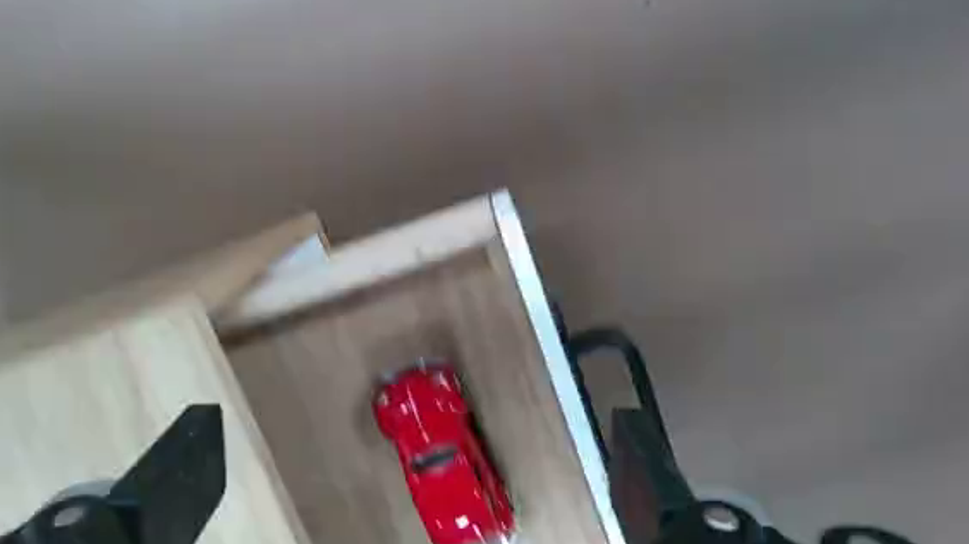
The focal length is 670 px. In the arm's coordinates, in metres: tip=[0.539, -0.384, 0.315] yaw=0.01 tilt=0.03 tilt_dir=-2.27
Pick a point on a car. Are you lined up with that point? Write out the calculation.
Car: pixel (442, 460)
Where the gripper would land: (461, 206)
Error right in the image ≈ -0.006 m
Error up in the image ≈ -0.108 m
Image right, in the arm's axes = (cos(yaw), sin(yaw)) = (cos(0.01), sin(0.01)) = (1.000, 0.010)
Image up, in the arm's axes = (-sin(yaw), cos(yaw)) = (-0.010, 1.000)
Move = error right × image right + error up × image up = -0.006 × (1.000, 0.010) + (-0.108) × (-0.010, 1.000) = (-0.005, -0.108) m
New position = tip + move = (0.539, -0.384) + (-0.005, -0.108) = (0.534, -0.492) m
Length of the move = √((-0.005)² + (-0.108)²) = 0.108 m
Lined up (within 0.02 m)? 0.108 ≥ 0.02, so no
